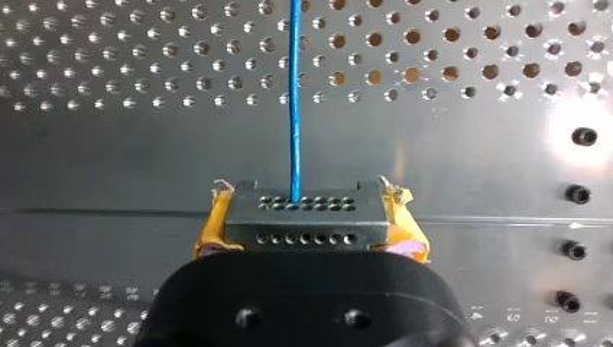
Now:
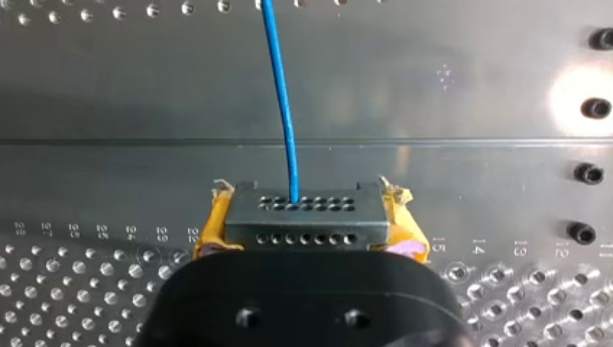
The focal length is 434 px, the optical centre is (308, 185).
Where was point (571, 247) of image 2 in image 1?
[559, 315]
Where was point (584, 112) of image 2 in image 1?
[569, 193]
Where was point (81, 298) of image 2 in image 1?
out of view
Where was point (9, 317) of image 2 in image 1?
out of view
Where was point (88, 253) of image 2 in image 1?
[92, 311]
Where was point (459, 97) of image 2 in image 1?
[455, 177]
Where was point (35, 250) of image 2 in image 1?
[43, 308]
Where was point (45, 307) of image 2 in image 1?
out of view
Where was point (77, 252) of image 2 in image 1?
[82, 310]
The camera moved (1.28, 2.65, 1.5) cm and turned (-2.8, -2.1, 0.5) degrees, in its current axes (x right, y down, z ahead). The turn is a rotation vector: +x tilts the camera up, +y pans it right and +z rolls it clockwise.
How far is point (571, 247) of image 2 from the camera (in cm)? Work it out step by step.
Match in image 1: (559, 315)
Lens distortion: small
Corrected for the turn = (559, 315) rotated by (2.8, 2.1, -0.5) degrees = (578, 293)
Parallax in y = 293 - 247 = 46 px
Pixels from centre = 293 - 185 = 108 px
Depth = (focal length * move down - pixels from centre * move ahead) / parallax = (434 * 2.65 - 108 * 1.5) / 46 = (1150.1 - 162) / 46 = 988.1 / 46 = 21.5 cm
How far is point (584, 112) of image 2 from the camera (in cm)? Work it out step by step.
Match in image 1: (569, 193)
Lens distortion: small
Corrected for the turn = (569, 193) rotated by (2.8, 2.1, -0.5) degrees = (591, 169)
Parallax in y = 169 - 112 = 57 px
Pixels from centre = 169 - 185 = -16 px
Depth = (focal length * move down - pixels from centre * move ahead) / parallax = (434 * 2.65 - (-16) * 1.5) / 57 = (1150.1 - (-24)) / 57 = 1174.1 / 57 = 20.6 cm
